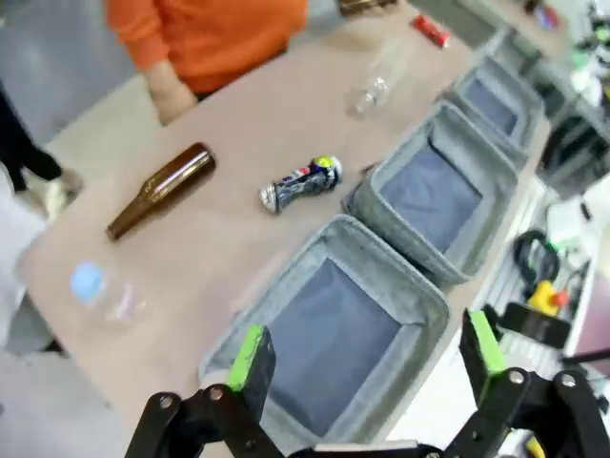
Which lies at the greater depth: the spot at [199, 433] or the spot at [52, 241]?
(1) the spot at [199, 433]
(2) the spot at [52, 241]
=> 2
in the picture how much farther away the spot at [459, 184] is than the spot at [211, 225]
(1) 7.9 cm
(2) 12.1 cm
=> 2
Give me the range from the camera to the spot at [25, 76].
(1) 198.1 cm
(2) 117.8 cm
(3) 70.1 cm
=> 2
